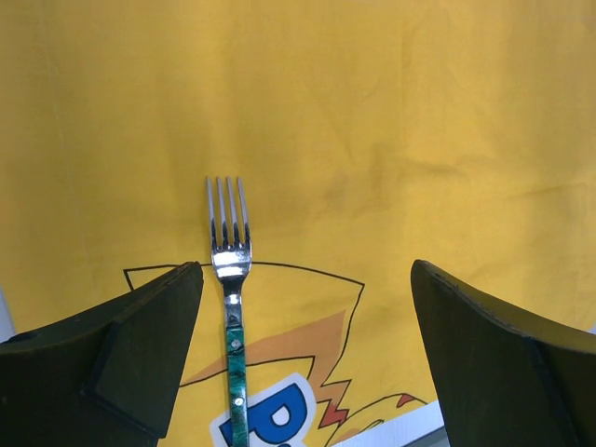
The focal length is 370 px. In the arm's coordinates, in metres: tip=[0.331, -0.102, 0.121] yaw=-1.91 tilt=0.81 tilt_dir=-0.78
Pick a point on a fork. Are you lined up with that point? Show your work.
Fork: pixel (233, 255)
Spot straight below the gripper: (248, 233)
Offset right in the picture: about -0.011 m
Offset up in the picture: about -0.012 m
Picture right, in the arm's axes = (cos(yaw), sin(yaw)) = (cos(-1.91), sin(-1.91)) = (-0.333, -0.943)
Picture up, in the arm's axes = (-sin(yaw), cos(yaw)) = (0.943, -0.333)
Move = offset right * picture right + offset up * picture up = -0.011 * (-0.333, -0.943) + (-0.012) * (0.943, -0.333) = (-0.008, 0.014) m
New position = tip + move = (0.331, -0.102) + (-0.008, 0.014) = (0.323, -0.088) m
Length of the move = sqrt((-0.008)^2 + 0.014^2) = 0.016 m
Lined up (within 0.02 m)? 0.016 < 0.02, so yes
